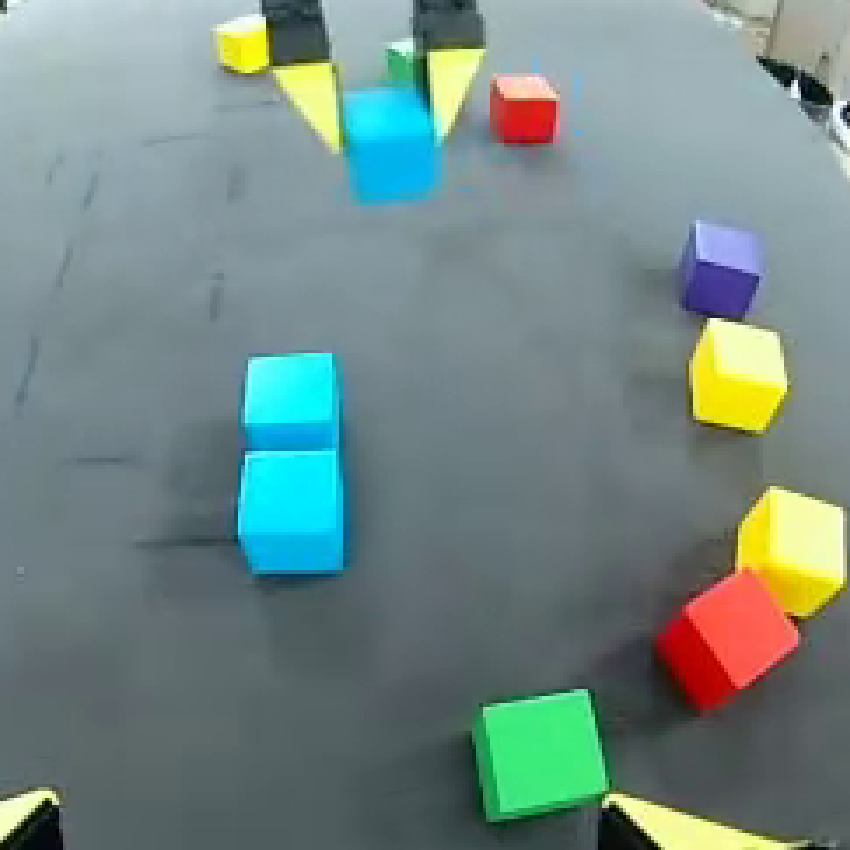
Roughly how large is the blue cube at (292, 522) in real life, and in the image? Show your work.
Actual size ≈ 3.8 cm
Opposite edges: (292, 452), (292, 571)
Size in pixels = 571 − 452 = 119 px
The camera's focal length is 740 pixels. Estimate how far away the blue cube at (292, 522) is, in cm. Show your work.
Distance = focal length × actual size ÷ size in pixels = 740 × 3.8 ÷ 119 = 23.6 cm
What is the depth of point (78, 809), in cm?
21.5
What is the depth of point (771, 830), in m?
0.190
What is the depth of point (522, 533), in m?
0.248
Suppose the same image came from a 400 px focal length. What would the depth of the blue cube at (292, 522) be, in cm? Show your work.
Distance = focal length × actual size ÷ size in pixels = 400 × 3.8 ÷ 119 = 12.8 cm
